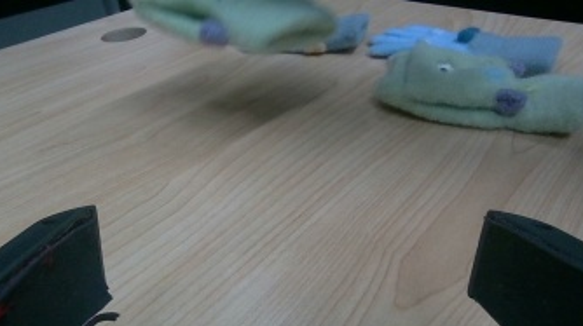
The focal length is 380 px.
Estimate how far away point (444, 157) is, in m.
0.208
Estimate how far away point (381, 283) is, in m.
0.150
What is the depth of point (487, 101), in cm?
22.0
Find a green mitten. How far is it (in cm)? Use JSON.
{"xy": [257, 25], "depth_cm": 20.9}
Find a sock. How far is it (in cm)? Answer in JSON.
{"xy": [529, 53], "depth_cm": 26.2}
